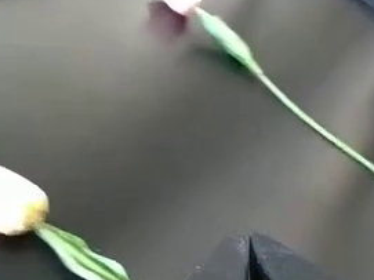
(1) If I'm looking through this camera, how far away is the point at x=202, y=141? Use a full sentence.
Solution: The distance from the camera to the point at x=202, y=141 is 394 millimetres.
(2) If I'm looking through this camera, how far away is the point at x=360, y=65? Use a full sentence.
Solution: The distance from the camera to the point at x=360, y=65 is 579 millimetres.
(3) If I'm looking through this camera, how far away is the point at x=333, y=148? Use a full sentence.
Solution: The distance from the camera to the point at x=333, y=148 is 447 millimetres.
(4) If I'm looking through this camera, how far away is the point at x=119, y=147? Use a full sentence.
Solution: The distance from the camera to the point at x=119, y=147 is 360 millimetres.
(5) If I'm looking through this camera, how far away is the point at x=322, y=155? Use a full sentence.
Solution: The distance from the camera to the point at x=322, y=155 is 434 millimetres.
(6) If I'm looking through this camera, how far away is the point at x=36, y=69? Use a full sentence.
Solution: The distance from the camera to the point at x=36, y=69 is 386 millimetres.
